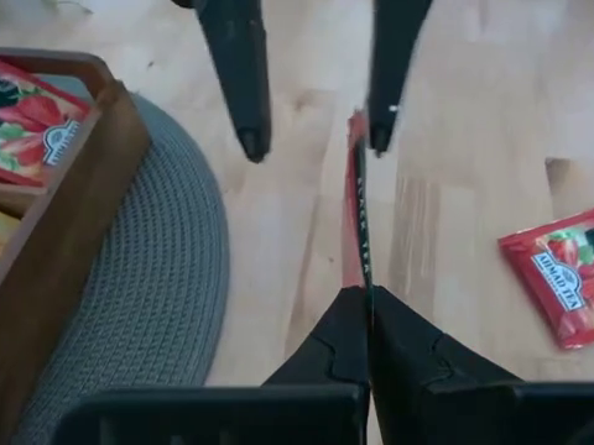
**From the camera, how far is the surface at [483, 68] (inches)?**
11.8 in

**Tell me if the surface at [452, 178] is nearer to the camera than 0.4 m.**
yes

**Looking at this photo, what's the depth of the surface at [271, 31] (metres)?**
0.343 m

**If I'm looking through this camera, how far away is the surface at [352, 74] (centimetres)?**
30.6 cm

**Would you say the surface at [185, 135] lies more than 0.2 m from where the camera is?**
yes

